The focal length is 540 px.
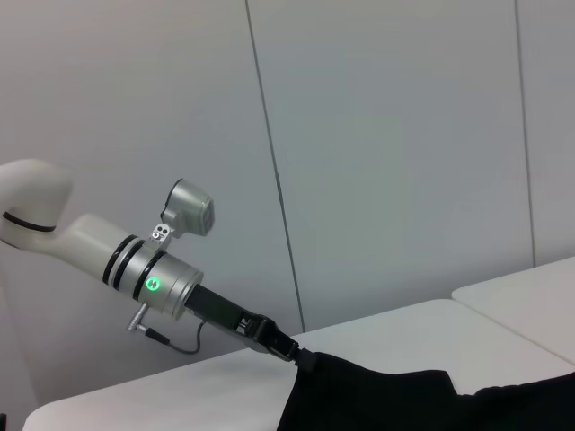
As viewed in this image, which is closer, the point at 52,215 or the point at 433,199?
the point at 52,215

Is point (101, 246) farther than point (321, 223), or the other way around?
point (321, 223)

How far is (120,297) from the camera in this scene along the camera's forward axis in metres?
0.801

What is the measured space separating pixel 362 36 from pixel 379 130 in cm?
13.6

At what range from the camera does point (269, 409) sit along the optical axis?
1.984 ft

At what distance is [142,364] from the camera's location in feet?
2.697

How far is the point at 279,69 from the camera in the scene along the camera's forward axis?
0.764 m

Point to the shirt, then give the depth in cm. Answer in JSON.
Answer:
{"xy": [395, 404], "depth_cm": 53.4}

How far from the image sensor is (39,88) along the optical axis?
71.6 cm

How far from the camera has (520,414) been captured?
50.6 cm

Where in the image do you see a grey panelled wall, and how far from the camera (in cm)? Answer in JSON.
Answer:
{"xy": [377, 135], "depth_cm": 81.2}

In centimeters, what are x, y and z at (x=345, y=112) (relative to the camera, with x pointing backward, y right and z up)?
(-79.6, 7.7, 15.3)

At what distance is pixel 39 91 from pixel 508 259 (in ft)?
2.454

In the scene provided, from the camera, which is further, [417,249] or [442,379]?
[417,249]

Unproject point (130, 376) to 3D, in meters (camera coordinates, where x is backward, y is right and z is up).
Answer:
(-0.820, -0.242, -0.239)

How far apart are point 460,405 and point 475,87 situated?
0.491 m

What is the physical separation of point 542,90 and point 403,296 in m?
0.384

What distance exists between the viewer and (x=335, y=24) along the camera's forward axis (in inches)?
30.09

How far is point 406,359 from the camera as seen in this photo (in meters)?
0.660
